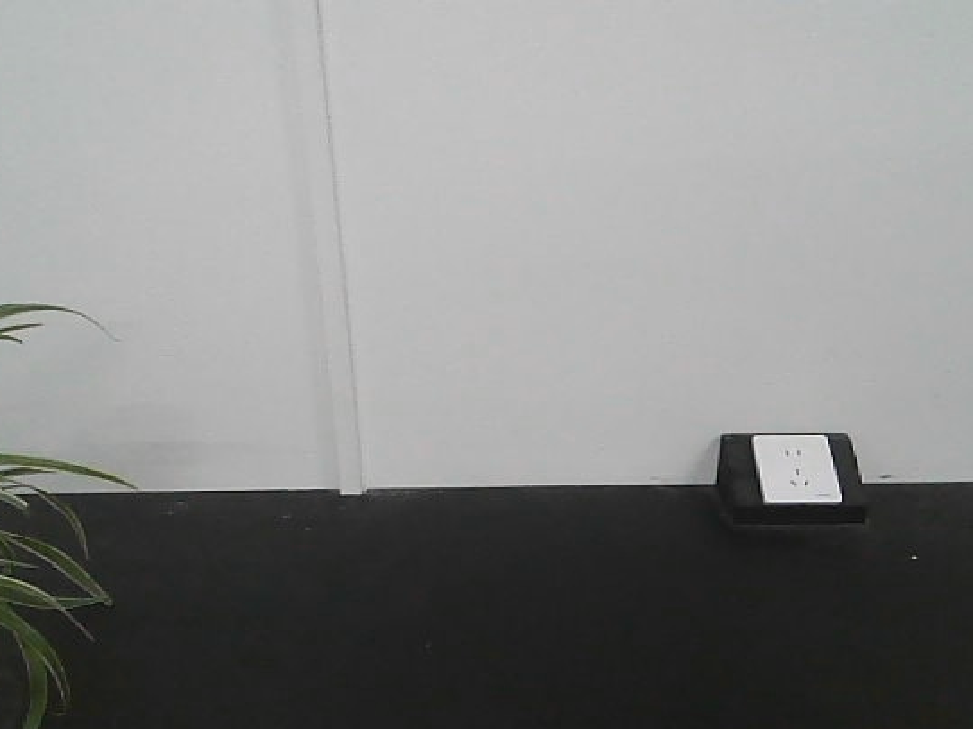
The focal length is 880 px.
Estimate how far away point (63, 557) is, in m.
0.844
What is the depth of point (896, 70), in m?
0.869
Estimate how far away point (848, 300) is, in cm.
97.1
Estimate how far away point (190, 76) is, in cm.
86.3
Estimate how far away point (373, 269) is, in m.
0.940
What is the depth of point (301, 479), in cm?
104.6
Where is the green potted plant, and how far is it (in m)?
(24, 583), 0.658 m
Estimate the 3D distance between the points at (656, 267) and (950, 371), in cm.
36.5
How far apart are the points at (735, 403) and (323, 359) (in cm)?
46.9
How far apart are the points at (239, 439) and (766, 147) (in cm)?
66.2
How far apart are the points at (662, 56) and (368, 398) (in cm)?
47.5
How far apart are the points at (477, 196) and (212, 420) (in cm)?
40.2
